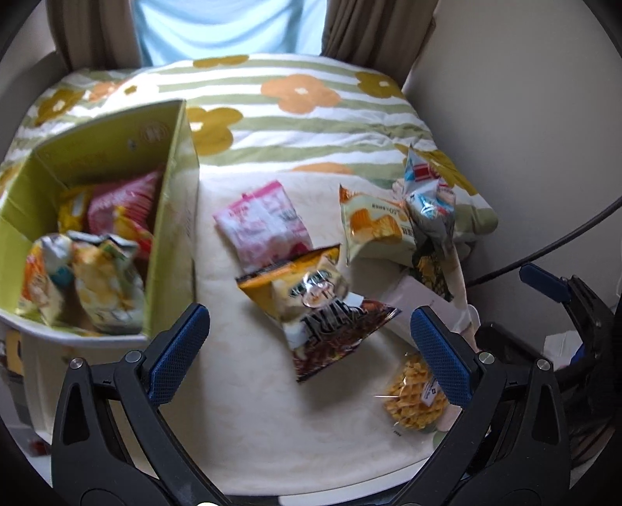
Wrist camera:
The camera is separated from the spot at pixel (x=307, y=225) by 0.322 m.
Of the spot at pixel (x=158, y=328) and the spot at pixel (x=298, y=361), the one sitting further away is the spot at pixel (x=298, y=361).
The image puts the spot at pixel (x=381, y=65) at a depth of 1.023 m.
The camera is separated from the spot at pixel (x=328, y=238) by 0.318 m.
